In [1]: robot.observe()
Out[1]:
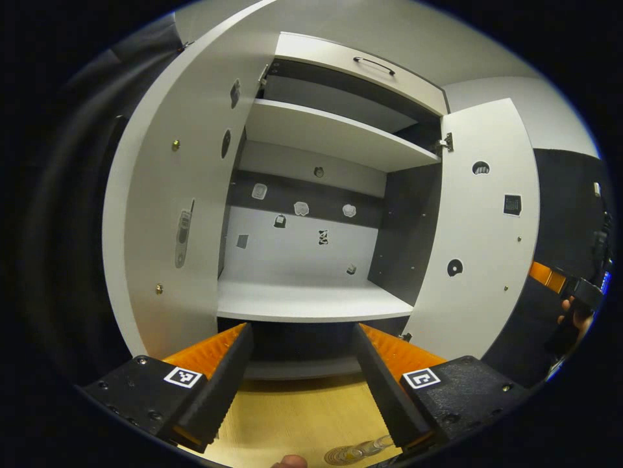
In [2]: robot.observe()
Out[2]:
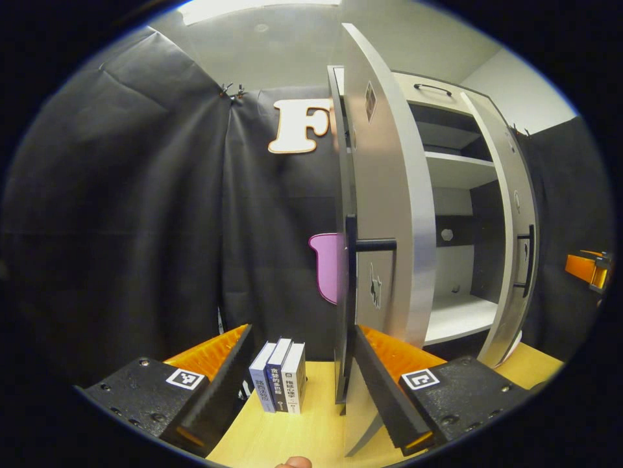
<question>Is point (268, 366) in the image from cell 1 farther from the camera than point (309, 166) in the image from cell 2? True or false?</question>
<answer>false</answer>
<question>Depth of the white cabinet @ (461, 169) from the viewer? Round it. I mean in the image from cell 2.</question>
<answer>38 cm</answer>
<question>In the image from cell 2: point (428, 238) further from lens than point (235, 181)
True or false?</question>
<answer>false</answer>
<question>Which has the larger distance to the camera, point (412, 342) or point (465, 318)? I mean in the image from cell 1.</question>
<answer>point (412, 342)</answer>
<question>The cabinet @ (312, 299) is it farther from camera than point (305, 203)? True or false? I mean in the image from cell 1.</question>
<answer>false</answer>
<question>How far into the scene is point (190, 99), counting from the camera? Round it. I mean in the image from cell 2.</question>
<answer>45 cm</answer>
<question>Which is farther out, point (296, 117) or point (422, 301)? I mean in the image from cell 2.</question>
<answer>point (296, 117)</answer>
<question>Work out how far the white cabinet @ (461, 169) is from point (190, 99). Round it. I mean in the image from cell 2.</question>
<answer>83 cm</answer>
